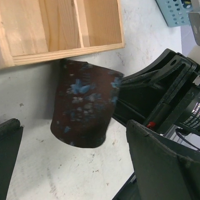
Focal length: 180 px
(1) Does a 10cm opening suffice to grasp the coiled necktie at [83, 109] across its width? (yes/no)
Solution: Yes
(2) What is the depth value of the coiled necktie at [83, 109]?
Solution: 15.3cm
